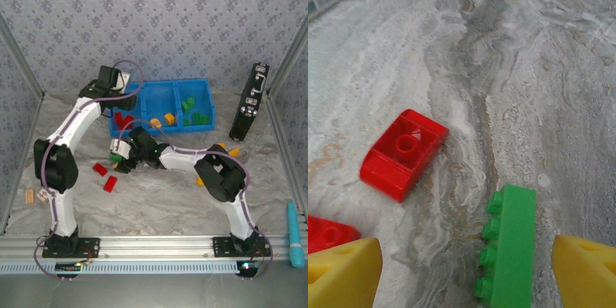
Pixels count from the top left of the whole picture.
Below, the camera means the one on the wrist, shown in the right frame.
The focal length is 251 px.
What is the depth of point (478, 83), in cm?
22.3
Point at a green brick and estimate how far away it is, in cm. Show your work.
Location: (510, 257)
Opposite edges: (486, 245), (533, 247)
Size in pixels = sqrt((533 - 486)**2 + (247 - 245)**2) = 47 px
True size ~ 2.5 cm
Distance = focal length * true size / size in pixels = 251 * 2.5 / 47 = 13.4 cm
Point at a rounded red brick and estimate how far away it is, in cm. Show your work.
Location: (404, 155)
Opposite edges: (377, 189), (426, 117)
Size in pixels = sqrt((426 - 377)**2 + (189 - 117)**2) = 87 px
True size ~ 5.8 cm
Distance = focal length * true size / size in pixels = 251 * 5.8 / 87 = 16.7 cm
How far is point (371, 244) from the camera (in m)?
0.085
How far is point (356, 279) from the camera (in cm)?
7.5
